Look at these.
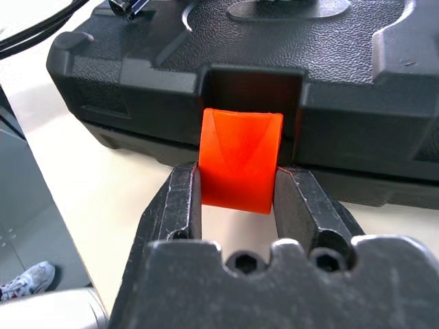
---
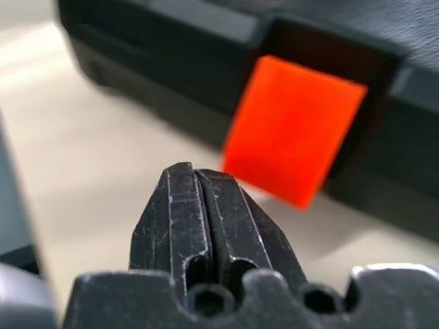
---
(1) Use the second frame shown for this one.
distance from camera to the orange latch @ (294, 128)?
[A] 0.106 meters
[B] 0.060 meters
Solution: [A] 0.106 meters
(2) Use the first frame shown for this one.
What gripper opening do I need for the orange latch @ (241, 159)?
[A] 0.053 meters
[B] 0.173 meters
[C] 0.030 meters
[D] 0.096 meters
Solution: [C] 0.030 meters
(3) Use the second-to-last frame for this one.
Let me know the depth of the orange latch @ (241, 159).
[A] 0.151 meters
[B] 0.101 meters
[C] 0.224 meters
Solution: [B] 0.101 meters
